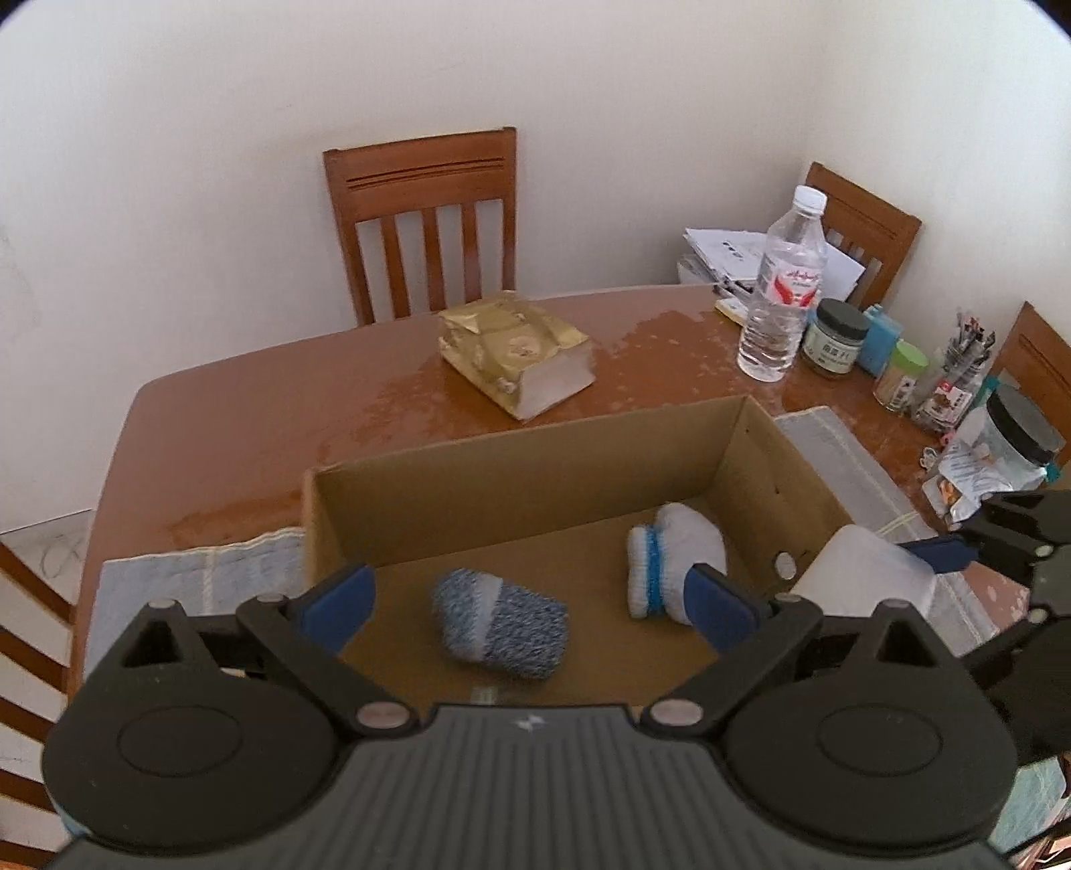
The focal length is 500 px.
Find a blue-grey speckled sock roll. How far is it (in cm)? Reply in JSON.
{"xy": [499, 620], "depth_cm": 26.5}
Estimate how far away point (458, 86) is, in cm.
76.4
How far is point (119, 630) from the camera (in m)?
0.26
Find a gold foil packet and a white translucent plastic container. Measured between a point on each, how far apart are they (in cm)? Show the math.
Gold foil packet: at (516, 355), depth: about 41.5 cm
White translucent plastic container: at (864, 569), depth: about 17.0 cm
Difference in the image plane: about 19.9 cm
Depth difference = 41.5 - 17.0 = 24.5 cm
Total distance = sqrt(difference in the image plane^2 + depth difference^2) = sqrt(19.9^2 + 24.5^2) = 31.6 cm
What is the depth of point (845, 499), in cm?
38.6
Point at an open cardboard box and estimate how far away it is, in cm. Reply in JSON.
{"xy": [509, 469], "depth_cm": 29.0}
